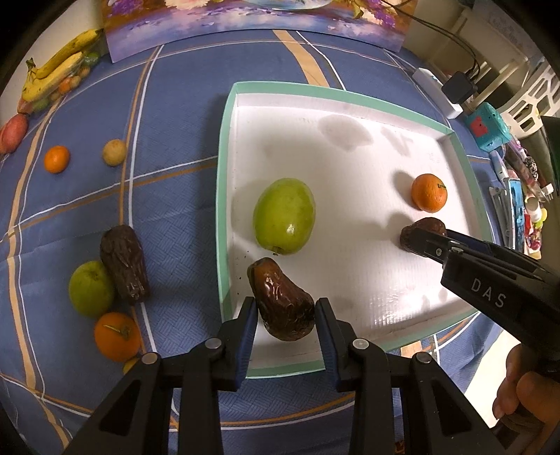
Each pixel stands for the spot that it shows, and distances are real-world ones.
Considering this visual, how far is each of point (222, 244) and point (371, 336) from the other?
13.2 cm

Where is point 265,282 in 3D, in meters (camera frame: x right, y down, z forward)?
(-0.009, 0.019, 0.110)

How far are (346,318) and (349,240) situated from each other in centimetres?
6.0

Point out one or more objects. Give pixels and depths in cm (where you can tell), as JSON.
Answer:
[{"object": "yellowish fruit", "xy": [114, 152], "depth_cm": 13.2}, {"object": "green fruit", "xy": [90, 289]}, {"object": "green mango", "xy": [284, 221], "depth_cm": 12.0}, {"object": "white tray", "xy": [224, 196], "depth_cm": 13.0}, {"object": "dark brown avocado", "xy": [280, 305], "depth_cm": 10.8}]

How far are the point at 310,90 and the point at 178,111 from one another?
13.0cm

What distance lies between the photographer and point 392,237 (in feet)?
0.555

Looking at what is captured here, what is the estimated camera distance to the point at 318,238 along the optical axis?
0.158m

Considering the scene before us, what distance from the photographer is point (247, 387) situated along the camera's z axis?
127 mm

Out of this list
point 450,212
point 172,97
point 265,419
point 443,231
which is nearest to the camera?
point 265,419

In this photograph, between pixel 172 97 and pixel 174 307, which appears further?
pixel 172 97

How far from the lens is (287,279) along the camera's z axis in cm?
11.6

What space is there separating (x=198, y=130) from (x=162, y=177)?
5.5 cm

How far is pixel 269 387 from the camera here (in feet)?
0.422

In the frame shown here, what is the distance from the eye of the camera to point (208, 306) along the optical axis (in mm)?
137

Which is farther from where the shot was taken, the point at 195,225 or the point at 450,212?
the point at 450,212

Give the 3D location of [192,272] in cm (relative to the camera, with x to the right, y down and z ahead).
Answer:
(-6.3, 1.8, 14.0)

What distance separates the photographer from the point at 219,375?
0.205 feet

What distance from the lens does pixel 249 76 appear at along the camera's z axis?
0.184m
